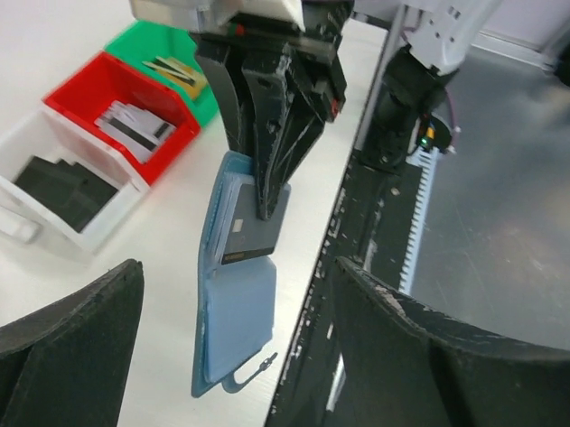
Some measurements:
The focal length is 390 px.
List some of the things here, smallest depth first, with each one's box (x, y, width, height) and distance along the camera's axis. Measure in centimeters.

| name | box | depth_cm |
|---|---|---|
| red plastic bin | [43, 51, 158, 134] | 59.0 |
| green plastic bin | [105, 21, 114, 106] | 61.4 |

